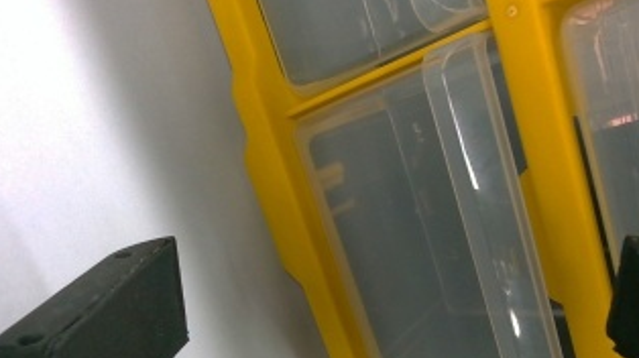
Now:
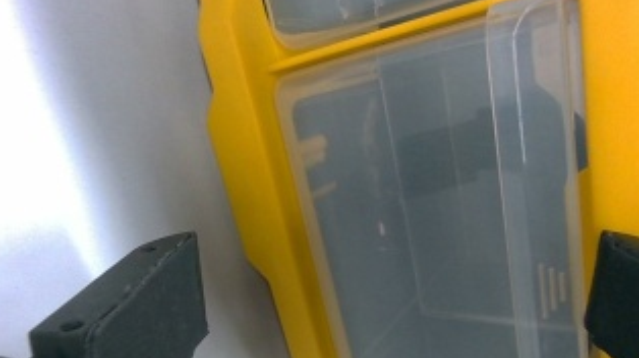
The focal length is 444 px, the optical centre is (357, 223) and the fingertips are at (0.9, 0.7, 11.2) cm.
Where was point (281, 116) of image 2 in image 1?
[300, 151]
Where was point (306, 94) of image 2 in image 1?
[318, 131]
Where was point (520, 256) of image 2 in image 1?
[480, 250]
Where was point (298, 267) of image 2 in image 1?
[324, 272]
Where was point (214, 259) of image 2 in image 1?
[260, 270]
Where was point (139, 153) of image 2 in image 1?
[194, 190]
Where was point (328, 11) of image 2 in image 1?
[328, 62]
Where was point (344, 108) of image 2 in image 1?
[352, 138]
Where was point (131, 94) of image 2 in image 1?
[186, 145]
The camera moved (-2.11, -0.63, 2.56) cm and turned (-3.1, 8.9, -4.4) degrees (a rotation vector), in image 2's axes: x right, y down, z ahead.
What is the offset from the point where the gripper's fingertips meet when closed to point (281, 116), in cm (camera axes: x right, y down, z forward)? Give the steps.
In image 1: (300, 151)
Lens distortion: small
Corrected for the turn = (300, 151) rotated by (3.1, -8.9, 4.4) degrees = (234, 116)
Shift in x = 234 - 281 = -47 px
Pixels from centre = 234 - 357 = -123 px
Depth = (focal length * move right - pixels from centre * move ahead) / shift = (444 * (-2.11) - (-123) * 2.56) / (-47) = (-936.84 - (-314.88)) / (-47) = -621.96 / (-47) = 13.2 cm
Right of the camera = (x - centre x) * depth / focal length = (281 - 357) * 13.2 / 444 = -2.3 cm
Down from the camera = (y - centre y) * depth / focal length = (116 - 223) * 13.2 / 444 = -3.2 cm
Offset = (right, down, depth) - fingertips = (-2.3, -3.2, 13.2) - (0.9, 0.7, 11.2) = (-3.2, -3.9, 2.0) cm
Between the fingers? no
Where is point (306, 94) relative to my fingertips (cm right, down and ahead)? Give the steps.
In image 1: (318, 131)
Lens distortion: small
Corrected for the turn = (318, 131) rotated by (3.1, -8.9, 4.4) degrees = (255, 97)
Shift in x = 255 - 306 = -51 px
Pixels from centre = 255 - 357 = -102 px
Depth = (focal length * move right - pixels from centre * move ahead) / shift = (444 * (-2.11) - (-102) * 2.56) / (-51) = (-936.84 - (-261.12)) / (-51) = -675.72 / (-51) = 13.2 cm
Right of the camera = (x - centre x) * depth / focal length = (306 - 357) * 13.2 / 444 = -1.5 cm
Down from the camera = (y - centre y) * depth / focal length = (94 - 223) * 13.2 / 444 = -3.8 cm
Offset = (right, down, depth) - fingertips = (-1.5, -3.8, 13.2) - (0.9, 0.7, 11.2) = (-2.4, -4.5, 2.0) cm
Between the fingers? no
